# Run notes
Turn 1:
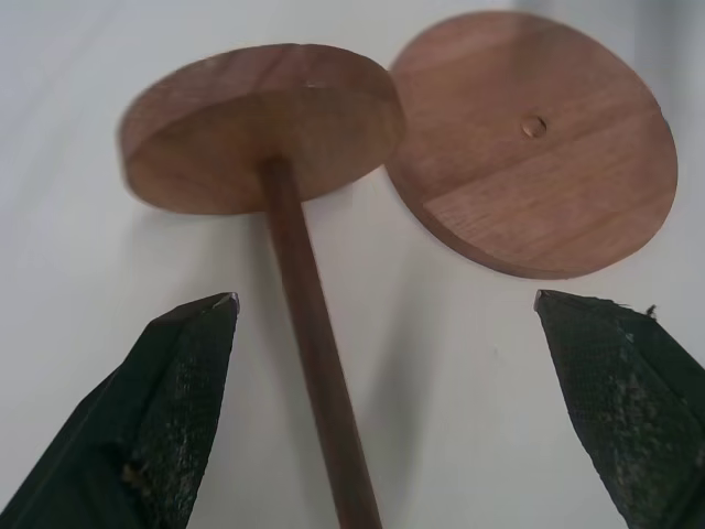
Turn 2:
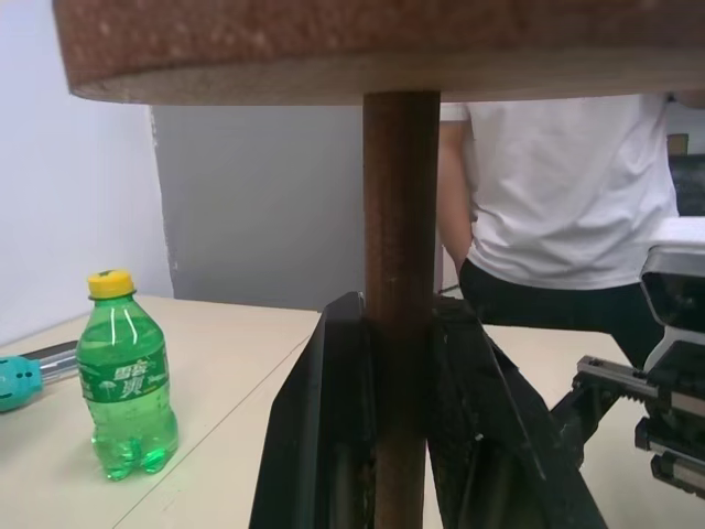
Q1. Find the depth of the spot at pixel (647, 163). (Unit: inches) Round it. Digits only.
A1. 27

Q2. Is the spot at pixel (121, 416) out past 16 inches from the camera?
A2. no

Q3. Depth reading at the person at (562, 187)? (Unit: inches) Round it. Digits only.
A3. 28

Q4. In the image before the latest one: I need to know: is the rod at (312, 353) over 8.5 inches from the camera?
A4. no

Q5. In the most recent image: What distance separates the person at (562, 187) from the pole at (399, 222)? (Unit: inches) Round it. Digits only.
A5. 29

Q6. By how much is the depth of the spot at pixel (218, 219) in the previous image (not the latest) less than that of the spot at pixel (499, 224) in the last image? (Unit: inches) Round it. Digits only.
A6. 23

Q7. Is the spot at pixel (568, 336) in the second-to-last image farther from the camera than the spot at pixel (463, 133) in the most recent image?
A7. no

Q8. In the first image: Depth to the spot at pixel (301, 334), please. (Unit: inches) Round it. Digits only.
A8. 5

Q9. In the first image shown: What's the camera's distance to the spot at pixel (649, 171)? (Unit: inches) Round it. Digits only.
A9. 8

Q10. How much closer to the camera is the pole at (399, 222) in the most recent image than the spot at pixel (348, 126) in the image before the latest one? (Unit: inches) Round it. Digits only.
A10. 2

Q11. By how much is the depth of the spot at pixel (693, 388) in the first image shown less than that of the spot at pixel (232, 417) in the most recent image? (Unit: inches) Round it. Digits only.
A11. 14

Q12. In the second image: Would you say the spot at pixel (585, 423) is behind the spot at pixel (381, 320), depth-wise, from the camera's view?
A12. yes

